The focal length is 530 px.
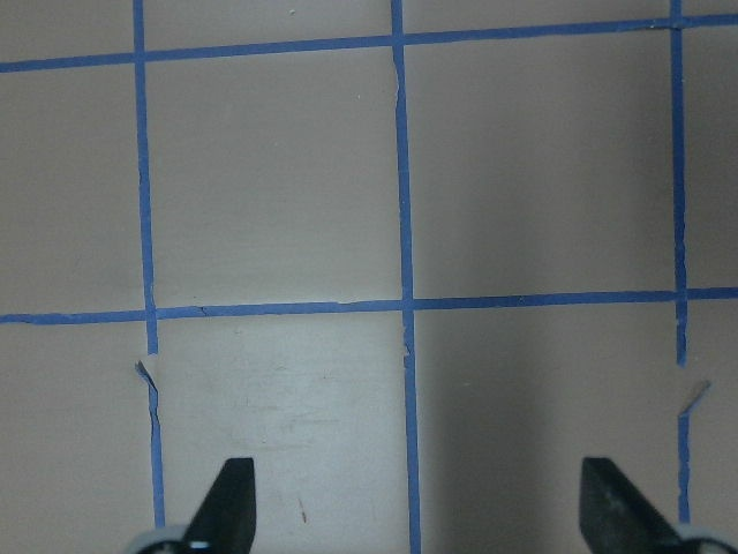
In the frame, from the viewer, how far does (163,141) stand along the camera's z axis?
49.7 cm

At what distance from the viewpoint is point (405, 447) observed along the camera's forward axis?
0.49 m

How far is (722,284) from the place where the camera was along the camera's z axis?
1.545 feet

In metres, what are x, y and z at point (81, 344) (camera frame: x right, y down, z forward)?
(-0.279, 0.065, 0.507)

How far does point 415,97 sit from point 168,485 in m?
0.43

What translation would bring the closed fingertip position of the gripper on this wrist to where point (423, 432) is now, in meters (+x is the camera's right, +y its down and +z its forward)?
(0.034, 0.085, 0.329)

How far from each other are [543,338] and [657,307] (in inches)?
4.09

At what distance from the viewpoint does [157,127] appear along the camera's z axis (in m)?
0.50

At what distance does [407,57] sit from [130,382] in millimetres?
397

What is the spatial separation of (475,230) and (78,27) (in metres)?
0.42

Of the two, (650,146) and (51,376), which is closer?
(650,146)

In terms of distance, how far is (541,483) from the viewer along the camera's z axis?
48.5cm

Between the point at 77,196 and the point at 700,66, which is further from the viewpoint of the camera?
the point at 77,196

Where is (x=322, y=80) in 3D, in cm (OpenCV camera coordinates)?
(-4.7, -17.9, 48.7)

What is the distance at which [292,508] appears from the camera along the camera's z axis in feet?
1.64

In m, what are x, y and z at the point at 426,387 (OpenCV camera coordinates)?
(0.048, 0.102, 0.489)

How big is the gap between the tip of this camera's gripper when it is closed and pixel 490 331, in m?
0.34

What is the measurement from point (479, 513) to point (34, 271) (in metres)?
0.48

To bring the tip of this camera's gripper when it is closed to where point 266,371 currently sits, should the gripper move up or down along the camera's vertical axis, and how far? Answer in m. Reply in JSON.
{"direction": "down", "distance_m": 0.030}

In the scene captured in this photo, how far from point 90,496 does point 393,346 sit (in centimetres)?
32.6

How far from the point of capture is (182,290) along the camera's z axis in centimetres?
50.0

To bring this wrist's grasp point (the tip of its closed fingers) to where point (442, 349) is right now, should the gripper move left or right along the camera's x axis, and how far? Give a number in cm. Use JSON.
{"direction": "right", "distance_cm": 5.0}

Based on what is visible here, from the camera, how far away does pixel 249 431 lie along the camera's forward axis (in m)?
0.50

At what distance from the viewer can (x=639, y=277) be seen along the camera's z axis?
18.70 inches

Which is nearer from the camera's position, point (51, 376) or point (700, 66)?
point (700, 66)
